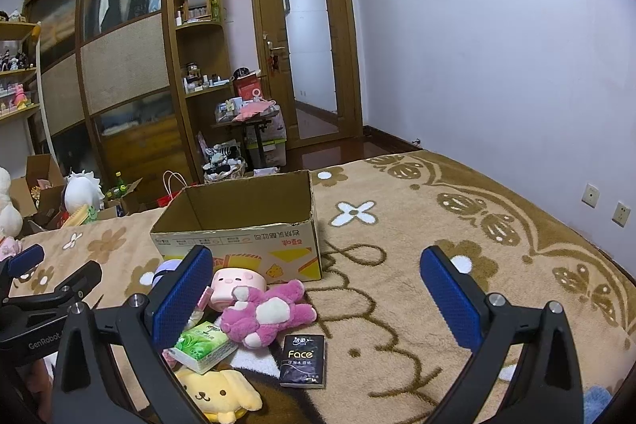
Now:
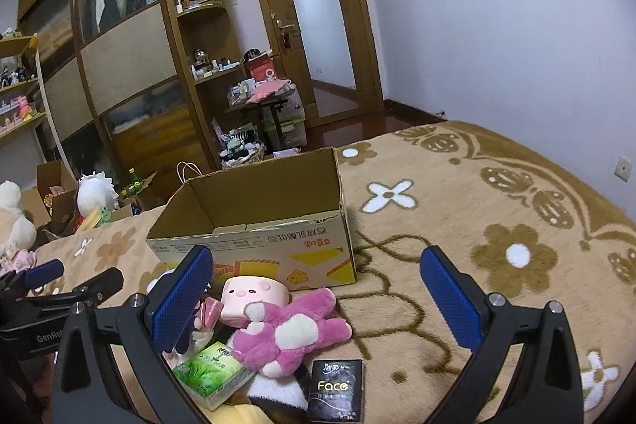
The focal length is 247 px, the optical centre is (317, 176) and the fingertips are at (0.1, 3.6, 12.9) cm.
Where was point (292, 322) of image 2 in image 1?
[270, 303]
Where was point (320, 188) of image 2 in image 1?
[296, 202]
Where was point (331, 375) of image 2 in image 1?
[299, 346]
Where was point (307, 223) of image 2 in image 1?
[285, 226]
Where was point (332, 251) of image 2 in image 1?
[303, 250]
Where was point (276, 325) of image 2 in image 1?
[257, 304]
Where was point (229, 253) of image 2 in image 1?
[222, 247]
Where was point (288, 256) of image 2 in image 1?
[268, 252]
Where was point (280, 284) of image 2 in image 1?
[260, 276]
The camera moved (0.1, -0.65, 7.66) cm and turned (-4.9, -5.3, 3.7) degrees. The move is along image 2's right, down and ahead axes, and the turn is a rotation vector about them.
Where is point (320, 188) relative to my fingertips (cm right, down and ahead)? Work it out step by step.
Same point in image 1: (296, 202)
Lens distortion: small
With the camera's turn undone = (296, 202) rotated by (4.9, 5.3, -3.7) degrees = (320, 181)
Shift in y = 181 - 188 = -7 px, too small to triangulate
Estimated depth ≈ 37.1 cm
Right of the camera = (x - centre x) · depth / focal length = (320 - 317) · 37.1 / 247 = 0.5 cm
Down from the camera = (y - centre y) · depth / focal length = (188 - 176) · 37.1 / 247 = 1.8 cm
Offset = (right, down, depth) - fingertips = (0.5, 1.8, 37.1) - (0.1, 3.6, 12.9) = (0.4, -1.8, 24.2) cm
Between the fingers? no
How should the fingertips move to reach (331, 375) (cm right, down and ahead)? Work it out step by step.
Same point in image 1: (299, 346)
Lens distortion: too large to triangulate
Estimated depth ≈ 16.4 cm
Right of the camera ≈ 1.3 cm
Down from the camera ≈ 17.4 cm
Offset = (right, down, depth) - fingertips = (1.3, 17.4, 16.4) - (0.1, 3.6, 12.9) = (1.2, 13.8, 3.5) cm
Between the fingers? no
